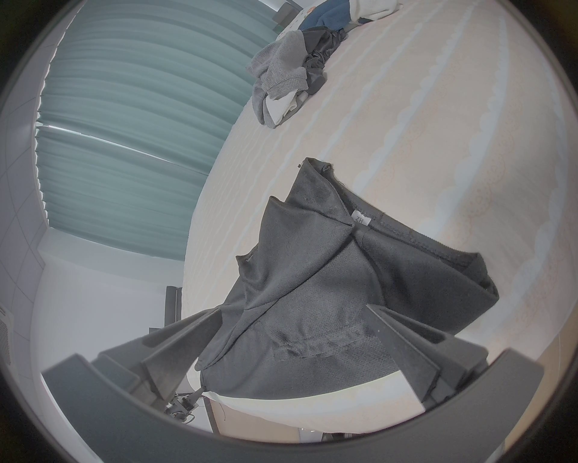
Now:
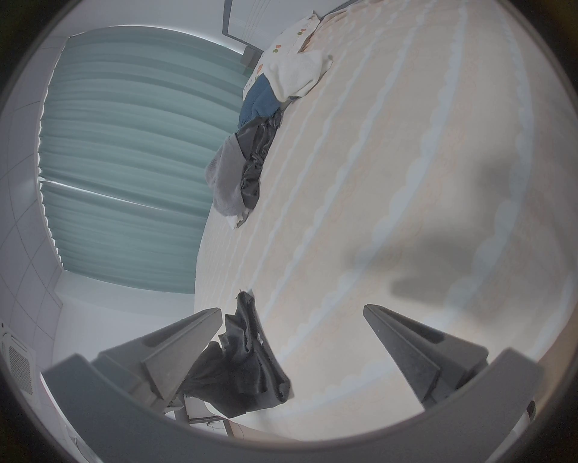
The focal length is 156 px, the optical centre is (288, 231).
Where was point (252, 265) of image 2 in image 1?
[324, 131]
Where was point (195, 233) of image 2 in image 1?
[195, 191]
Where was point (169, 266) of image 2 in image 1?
[162, 227]
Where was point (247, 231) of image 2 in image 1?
[306, 113]
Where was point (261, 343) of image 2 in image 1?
[367, 222]
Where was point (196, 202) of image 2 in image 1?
[201, 155]
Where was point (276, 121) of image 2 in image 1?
[341, 35]
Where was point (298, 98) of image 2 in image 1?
[369, 21]
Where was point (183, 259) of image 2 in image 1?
[178, 220]
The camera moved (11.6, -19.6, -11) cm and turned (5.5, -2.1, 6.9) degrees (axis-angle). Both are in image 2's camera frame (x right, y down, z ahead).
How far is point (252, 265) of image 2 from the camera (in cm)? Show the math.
In image 1: (324, 131)
Lens distortion: too large to triangulate
Depth by eye ≈ 31.5 cm
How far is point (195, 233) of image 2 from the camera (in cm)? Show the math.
In image 1: (195, 191)
Lens distortion: too large to triangulate
Depth by eye ≈ 177.6 cm
